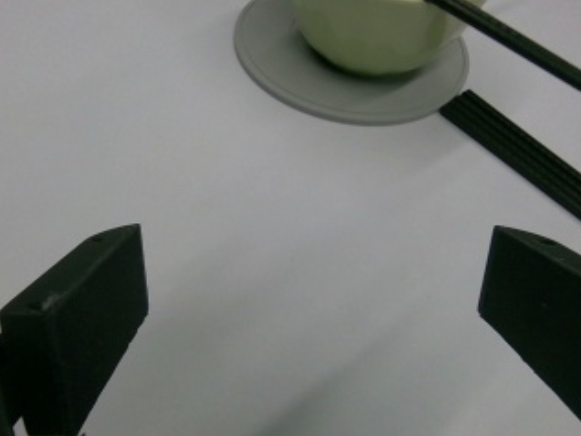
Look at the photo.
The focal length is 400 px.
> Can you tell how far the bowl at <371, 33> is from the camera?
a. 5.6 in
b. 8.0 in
b
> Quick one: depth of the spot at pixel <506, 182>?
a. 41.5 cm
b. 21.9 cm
b
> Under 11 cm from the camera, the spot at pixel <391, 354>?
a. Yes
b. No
b
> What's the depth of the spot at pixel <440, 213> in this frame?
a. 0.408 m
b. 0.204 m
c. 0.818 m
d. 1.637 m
b
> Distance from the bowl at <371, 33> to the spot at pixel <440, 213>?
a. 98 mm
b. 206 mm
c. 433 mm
a
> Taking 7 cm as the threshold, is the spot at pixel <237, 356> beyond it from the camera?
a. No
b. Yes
b
